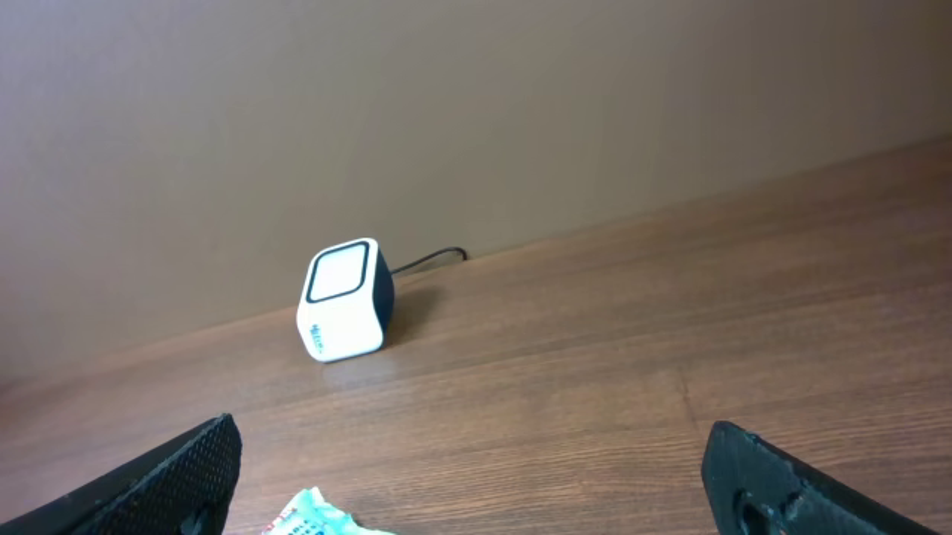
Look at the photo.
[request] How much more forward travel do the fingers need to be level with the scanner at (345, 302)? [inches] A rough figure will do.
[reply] 14 in.
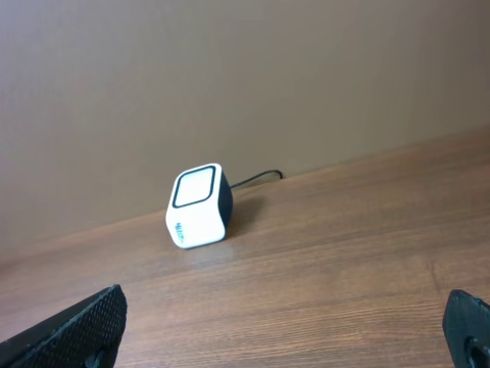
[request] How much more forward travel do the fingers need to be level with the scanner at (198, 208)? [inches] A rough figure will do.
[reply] 14 in.
